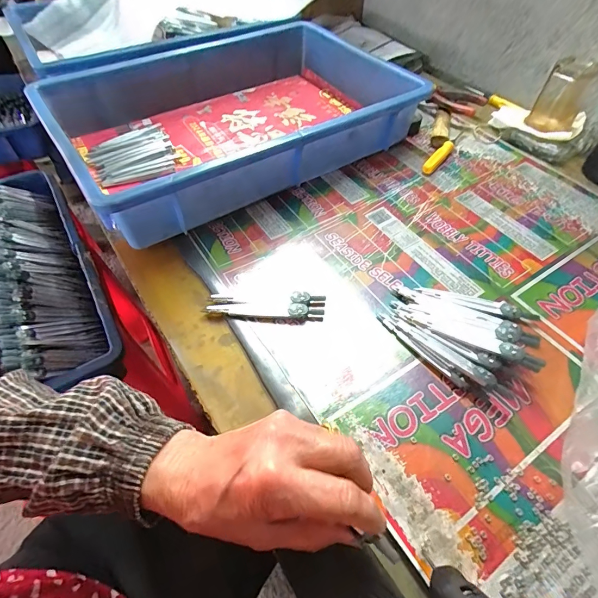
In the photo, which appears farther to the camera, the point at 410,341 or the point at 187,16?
the point at 187,16

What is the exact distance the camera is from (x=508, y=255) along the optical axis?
15.80 inches

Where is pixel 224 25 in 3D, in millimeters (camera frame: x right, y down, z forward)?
(-116, -426, 573)

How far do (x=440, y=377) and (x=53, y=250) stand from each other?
0.56 m

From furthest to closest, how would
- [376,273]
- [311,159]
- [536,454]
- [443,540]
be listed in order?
[311,159]
[376,273]
[536,454]
[443,540]

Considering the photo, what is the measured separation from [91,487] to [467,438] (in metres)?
0.26

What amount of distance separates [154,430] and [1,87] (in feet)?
3.22

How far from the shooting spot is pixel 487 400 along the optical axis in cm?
30.0

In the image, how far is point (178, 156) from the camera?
48.6 centimetres

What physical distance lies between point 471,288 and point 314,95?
0.42 m

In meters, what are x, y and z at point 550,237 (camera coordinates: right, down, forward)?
(0.286, -0.070, 0.417)

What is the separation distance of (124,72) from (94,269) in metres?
0.27

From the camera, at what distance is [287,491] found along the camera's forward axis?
18.0 centimetres

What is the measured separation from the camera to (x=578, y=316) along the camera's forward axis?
35.2cm

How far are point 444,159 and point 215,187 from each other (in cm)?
31.9

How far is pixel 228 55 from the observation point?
561 mm

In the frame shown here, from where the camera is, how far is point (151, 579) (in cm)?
41.0

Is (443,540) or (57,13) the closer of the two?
(443,540)

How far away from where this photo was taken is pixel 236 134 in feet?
1.71

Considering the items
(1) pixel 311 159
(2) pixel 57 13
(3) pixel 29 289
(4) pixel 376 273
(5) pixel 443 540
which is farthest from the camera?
(2) pixel 57 13

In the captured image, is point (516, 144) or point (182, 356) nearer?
point (182, 356)

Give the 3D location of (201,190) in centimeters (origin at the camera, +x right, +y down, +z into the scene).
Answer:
(-9.8, -10.9, 36.8)

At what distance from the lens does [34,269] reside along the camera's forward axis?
50.0 centimetres
